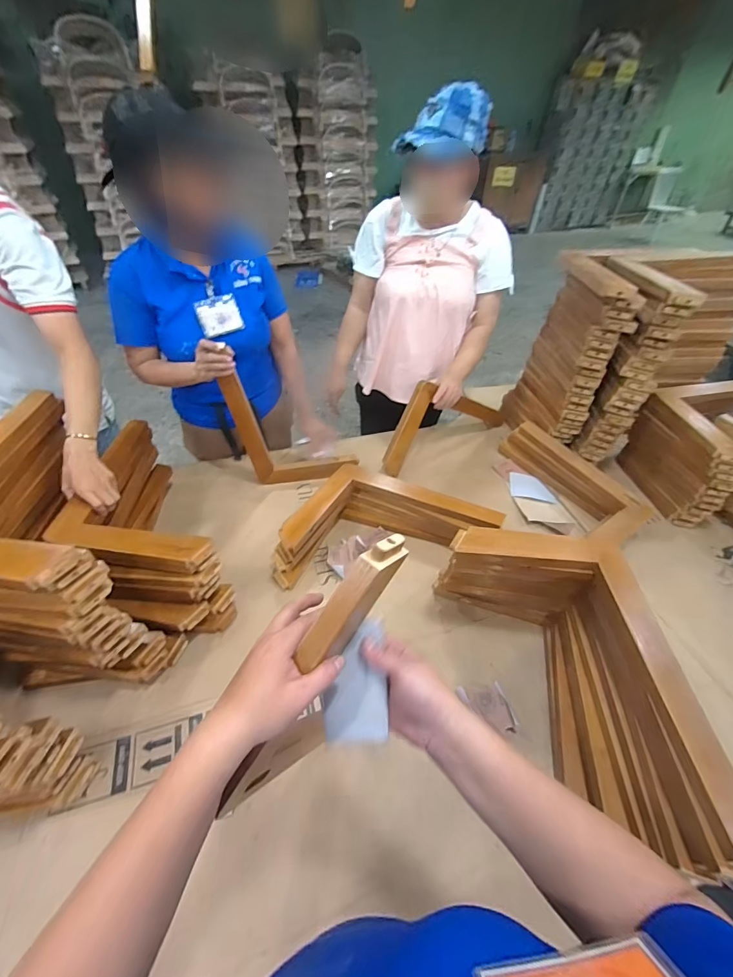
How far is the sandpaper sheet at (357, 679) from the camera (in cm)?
40.7
